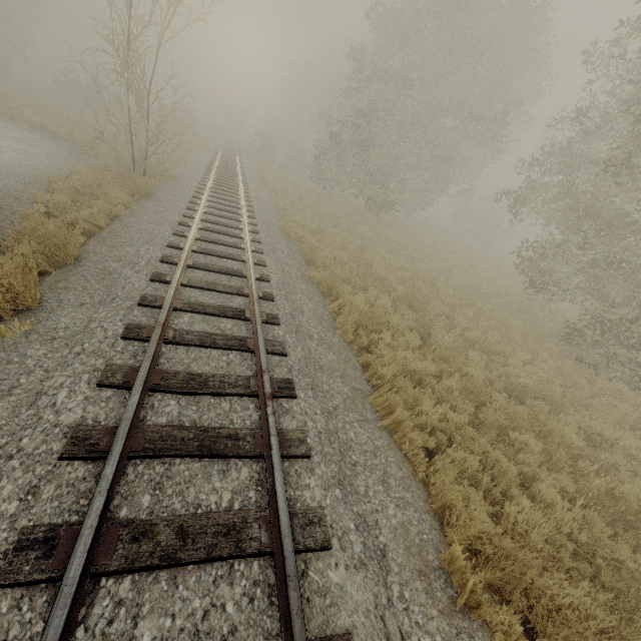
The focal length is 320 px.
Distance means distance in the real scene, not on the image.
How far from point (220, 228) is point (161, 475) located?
344 inches

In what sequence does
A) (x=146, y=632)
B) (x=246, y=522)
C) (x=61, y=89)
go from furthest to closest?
1. (x=61, y=89)
2. (x=246, y=522)
3. (x=146, y=632)

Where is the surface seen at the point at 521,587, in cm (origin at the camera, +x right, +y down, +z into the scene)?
(241, 320, 385)

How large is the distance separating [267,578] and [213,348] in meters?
3.19

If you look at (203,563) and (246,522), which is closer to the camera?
(203,563)

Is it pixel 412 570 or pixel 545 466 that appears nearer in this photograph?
pixel 412 570

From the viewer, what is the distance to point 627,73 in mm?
10836

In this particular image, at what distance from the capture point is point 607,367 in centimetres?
1112

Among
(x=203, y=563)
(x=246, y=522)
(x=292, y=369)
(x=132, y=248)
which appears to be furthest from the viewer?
(x=132, y=248)

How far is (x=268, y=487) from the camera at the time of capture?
3320 millimetres

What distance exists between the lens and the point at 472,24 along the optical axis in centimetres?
1622

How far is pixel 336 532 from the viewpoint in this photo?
3195 mm

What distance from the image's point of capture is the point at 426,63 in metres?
18.4

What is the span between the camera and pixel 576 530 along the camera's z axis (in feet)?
14.8

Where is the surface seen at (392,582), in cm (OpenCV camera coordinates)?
(70, 254, 311)

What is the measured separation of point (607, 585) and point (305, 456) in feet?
13.7

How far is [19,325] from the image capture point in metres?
4.55

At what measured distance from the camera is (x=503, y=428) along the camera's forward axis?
22.0 feet

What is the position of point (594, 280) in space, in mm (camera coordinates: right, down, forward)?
(10210, -1474, 11945)

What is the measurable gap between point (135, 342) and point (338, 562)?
385 centimetres

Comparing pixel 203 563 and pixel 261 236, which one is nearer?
pixel 203 563
